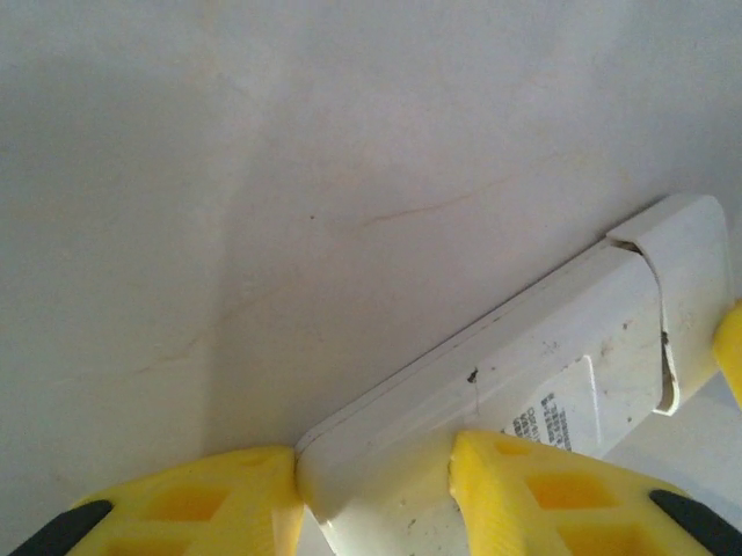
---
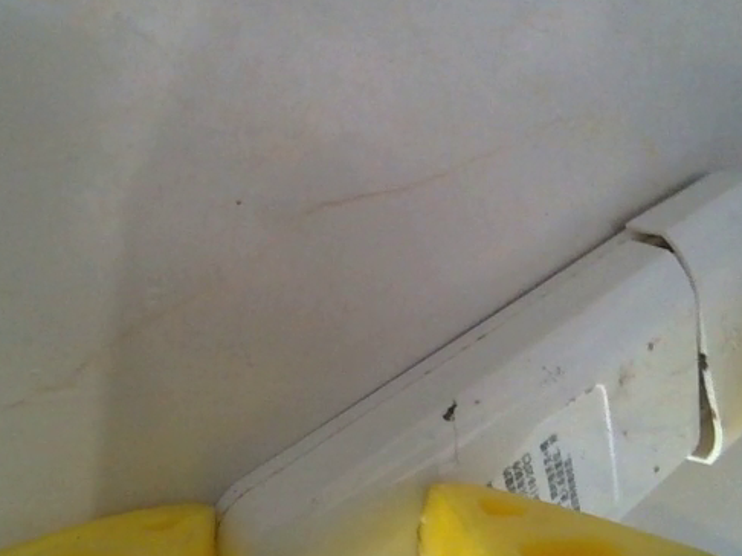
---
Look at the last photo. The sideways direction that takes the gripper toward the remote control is right.
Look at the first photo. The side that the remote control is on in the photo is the right.
